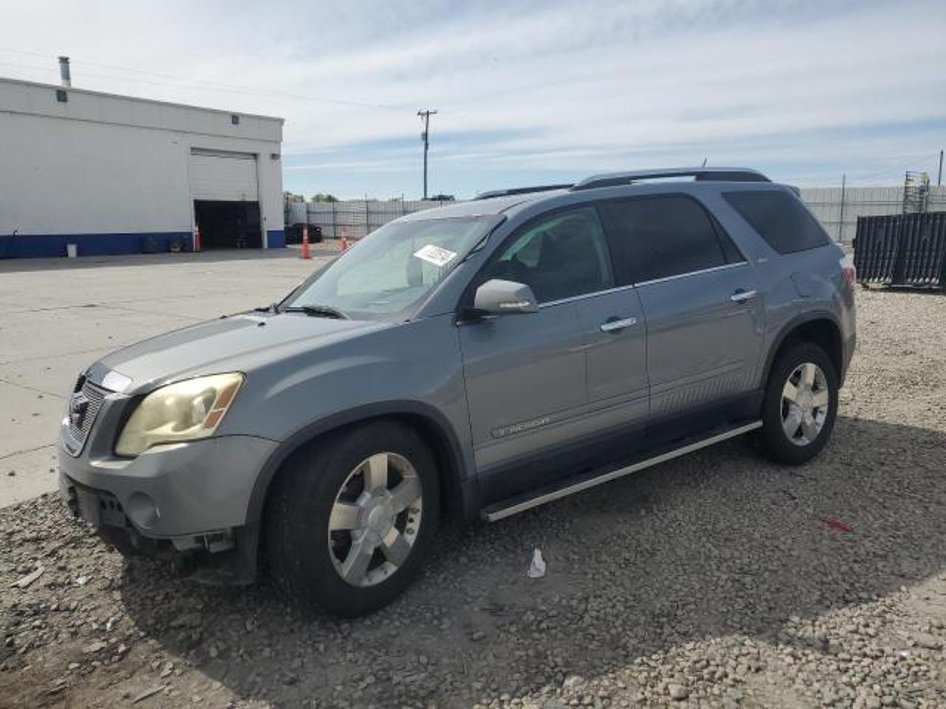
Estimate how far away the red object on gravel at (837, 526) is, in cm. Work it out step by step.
Endpoints: (822, 520), (853, 530)
Physical size ≈ 16.8 cm
Size in pixels = √((853 − 822)² + (530 − 520)²) = 33 px
Focal length ≈ 760 px
Distance = focal length × physical size / size in pixels = 760 × 16.8 / 33 = 386.9 cm
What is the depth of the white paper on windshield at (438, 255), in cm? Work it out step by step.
Endpoints: (414, 256), (456, 253)
Physical size ≈ 21.1 cm
Size in pixels = √((456 − 414)² + (256 − 253)²) = 42 px
Distance = focal length × physical size / size in pixels = 760 × 21.1 / 42 = 381.8 cm
